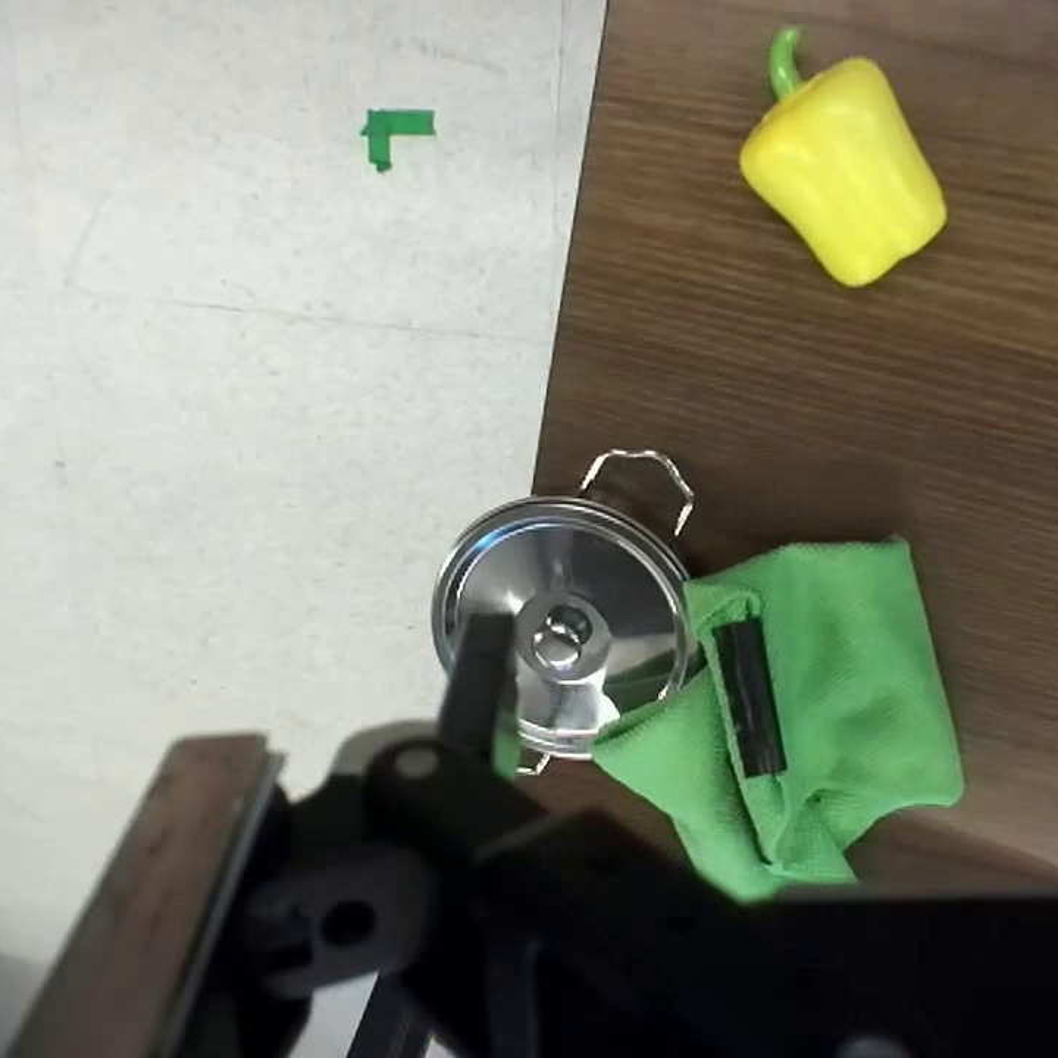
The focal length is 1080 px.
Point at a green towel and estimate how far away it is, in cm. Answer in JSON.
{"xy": [772, 828], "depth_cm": 38.6}
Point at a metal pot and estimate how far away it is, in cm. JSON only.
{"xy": [556, 563], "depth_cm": 39.3}
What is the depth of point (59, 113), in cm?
115.4
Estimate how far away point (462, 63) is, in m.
1.05
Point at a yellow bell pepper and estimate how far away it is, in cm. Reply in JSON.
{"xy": [838, 166], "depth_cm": 31.7}
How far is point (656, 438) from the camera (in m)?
0.40
